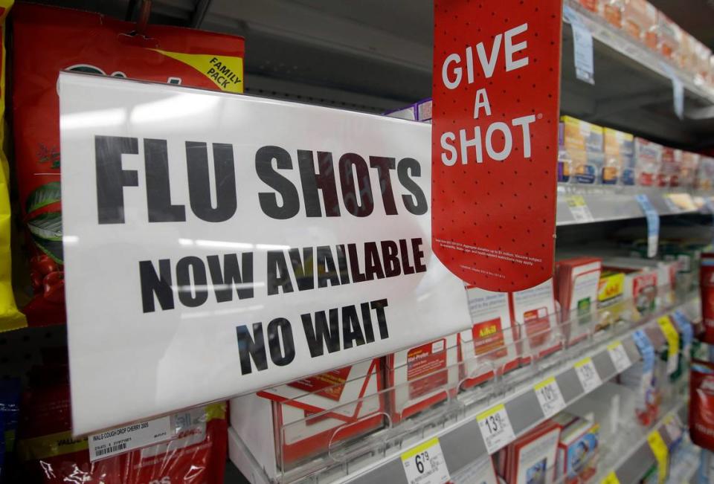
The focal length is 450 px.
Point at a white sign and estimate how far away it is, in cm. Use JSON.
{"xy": [237, 245], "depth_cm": 30.4}
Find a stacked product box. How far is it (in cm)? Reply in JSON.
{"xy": [487, 337], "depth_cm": 54.9}
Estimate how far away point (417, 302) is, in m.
0.370
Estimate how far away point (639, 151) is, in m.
0.803
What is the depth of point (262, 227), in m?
0.314
